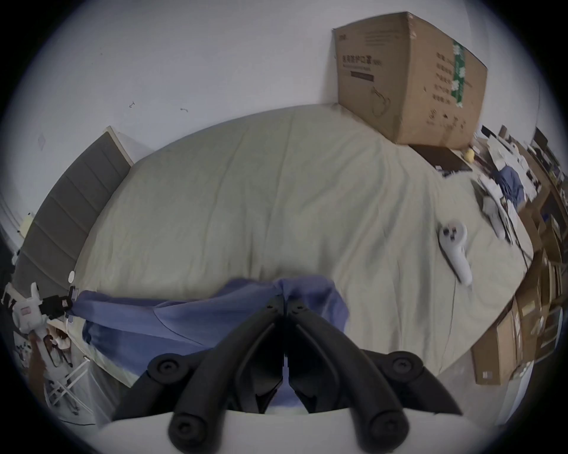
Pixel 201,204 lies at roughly three hundred ninety millimetres from the camera.
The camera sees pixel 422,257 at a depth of two hundred thirty millimetres.
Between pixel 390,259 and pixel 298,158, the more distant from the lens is pixel 298,158.
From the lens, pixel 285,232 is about three hundred two millimetres away.
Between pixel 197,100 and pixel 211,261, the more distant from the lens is pixel 197,100.
